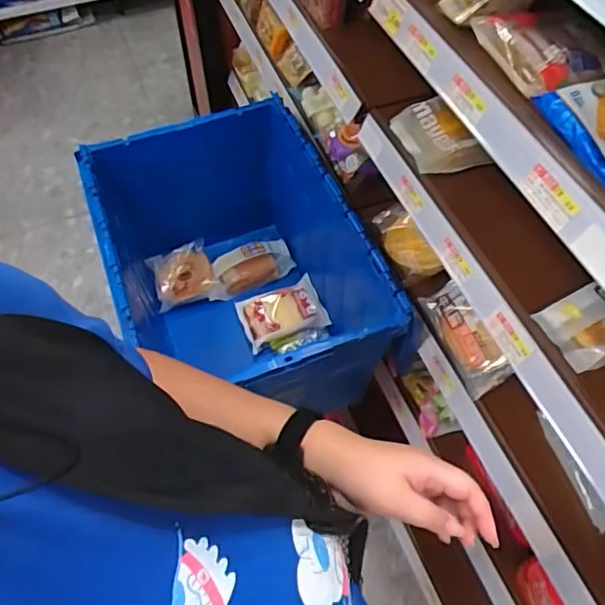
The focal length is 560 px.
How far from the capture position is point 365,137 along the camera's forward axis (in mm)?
886

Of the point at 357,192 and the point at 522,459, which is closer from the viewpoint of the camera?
the point at 522,459

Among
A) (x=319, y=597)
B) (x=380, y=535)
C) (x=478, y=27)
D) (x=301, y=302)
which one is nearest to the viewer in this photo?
(x=319, y=597)

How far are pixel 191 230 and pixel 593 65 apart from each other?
0.86 metres

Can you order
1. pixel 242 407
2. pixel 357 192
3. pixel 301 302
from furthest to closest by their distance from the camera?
pixel 301 302
pixel 357 192
pixel 242 407

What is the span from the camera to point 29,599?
0.702ft

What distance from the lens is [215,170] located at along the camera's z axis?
1.13 meters

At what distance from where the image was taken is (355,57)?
3.170 feet

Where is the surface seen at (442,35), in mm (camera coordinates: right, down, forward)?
(160, -306, 642)

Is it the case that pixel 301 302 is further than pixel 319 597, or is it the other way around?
pixel 301 302

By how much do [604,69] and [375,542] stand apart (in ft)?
3.88

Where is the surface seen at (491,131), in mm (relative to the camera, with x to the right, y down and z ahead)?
(192, -174, 570)

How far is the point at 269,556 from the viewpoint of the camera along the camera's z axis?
0.30 meters

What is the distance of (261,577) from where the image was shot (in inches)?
11.70

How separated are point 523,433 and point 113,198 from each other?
859 millimetres

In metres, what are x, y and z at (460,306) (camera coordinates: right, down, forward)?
(0.247, 0.007, 0.874)

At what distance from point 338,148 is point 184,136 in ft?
1.04

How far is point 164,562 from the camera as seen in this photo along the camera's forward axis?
0.866 ft

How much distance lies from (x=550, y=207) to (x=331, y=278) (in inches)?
29.85

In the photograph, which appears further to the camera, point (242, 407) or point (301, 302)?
point (301, 302)

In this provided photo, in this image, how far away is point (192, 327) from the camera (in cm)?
122.5

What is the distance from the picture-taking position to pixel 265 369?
0.81 metres

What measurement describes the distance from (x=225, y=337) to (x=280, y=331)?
0.412 ft
